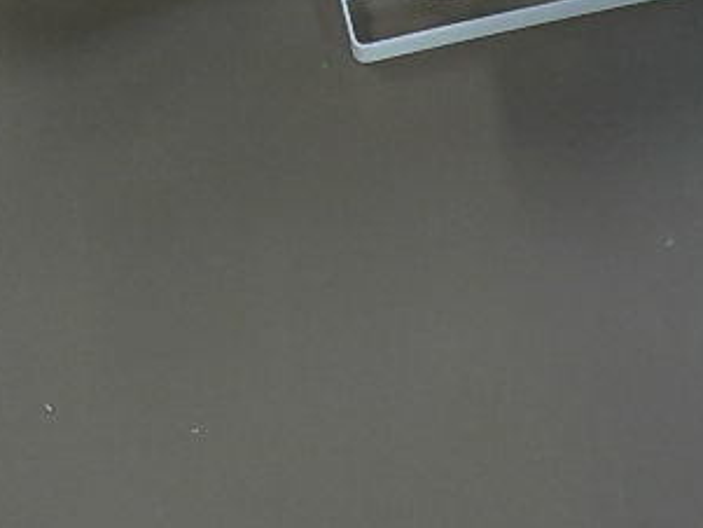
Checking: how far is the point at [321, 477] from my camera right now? 407 mm, roughly.
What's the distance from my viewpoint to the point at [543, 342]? 417 mm from the camera.
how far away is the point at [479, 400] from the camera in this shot That's 412 mm.
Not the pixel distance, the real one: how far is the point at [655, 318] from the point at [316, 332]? Estimated: 131 mm.
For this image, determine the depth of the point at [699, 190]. Its depth is about 429 mm.
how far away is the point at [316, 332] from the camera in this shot It's roughly 421 mm from the lens.
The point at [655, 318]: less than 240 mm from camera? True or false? False.
